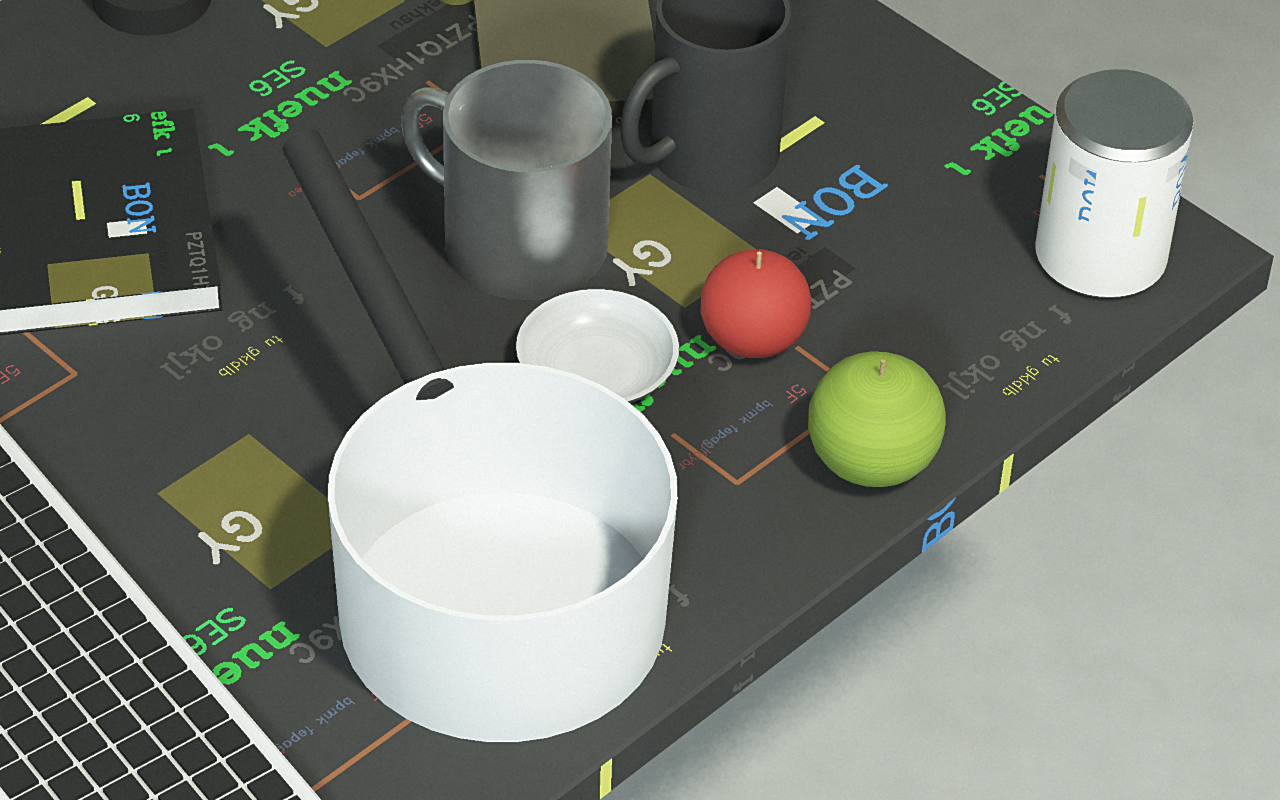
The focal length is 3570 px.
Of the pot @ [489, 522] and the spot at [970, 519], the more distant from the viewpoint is the spot at [970, 519].
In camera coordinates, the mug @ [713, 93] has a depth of 6.5 feet.
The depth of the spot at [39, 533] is 5.9 feet.
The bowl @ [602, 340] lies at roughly 6.4 feet from the camera.
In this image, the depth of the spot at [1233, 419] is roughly 9.1 feet.
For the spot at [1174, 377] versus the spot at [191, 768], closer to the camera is the spot at [191, 768].
